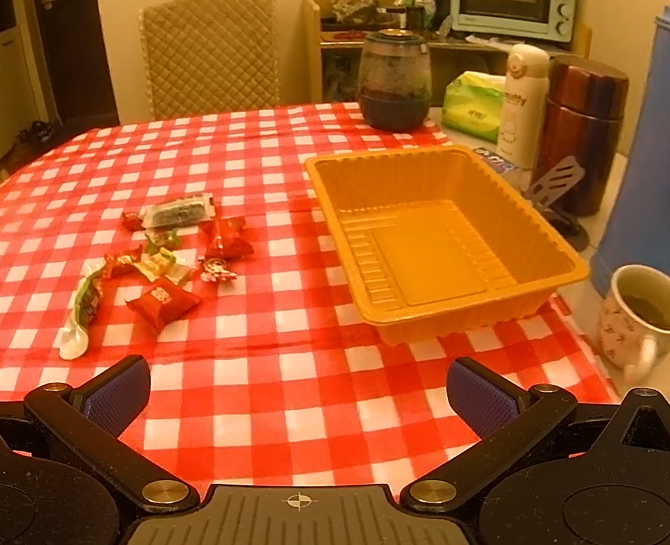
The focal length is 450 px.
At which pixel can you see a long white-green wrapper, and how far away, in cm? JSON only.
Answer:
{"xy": [82, 311], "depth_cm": 37.8}

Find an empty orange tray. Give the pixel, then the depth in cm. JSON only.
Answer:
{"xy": [459, 311], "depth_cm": 32.8}

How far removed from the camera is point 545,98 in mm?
519

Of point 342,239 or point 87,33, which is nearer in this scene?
point 342,239

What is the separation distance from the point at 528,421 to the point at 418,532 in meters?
0.038

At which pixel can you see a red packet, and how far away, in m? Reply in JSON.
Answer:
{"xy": [164, 300], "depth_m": 0.387}

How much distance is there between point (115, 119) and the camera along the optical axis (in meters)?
2.819

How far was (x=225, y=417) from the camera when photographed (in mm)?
324

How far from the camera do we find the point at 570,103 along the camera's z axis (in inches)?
18.70

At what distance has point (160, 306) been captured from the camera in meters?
0.382

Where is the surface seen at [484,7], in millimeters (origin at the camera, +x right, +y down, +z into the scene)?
(472, -794, 1164)

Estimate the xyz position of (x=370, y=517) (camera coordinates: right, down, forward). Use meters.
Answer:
(0.005, 0.032, 0.054)

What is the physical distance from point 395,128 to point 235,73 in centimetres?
77.4

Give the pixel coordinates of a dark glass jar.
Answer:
(395, 82)

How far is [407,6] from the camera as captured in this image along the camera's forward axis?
123.9cm

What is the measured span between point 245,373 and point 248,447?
0.226 feet

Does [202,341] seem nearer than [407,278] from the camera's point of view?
Yes

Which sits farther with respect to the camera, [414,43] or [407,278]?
[414,43]

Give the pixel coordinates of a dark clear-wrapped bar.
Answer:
(176,212)

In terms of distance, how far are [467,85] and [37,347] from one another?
736 mm

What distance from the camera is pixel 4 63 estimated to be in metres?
2.150

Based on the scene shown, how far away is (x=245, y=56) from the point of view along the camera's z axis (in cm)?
124.9
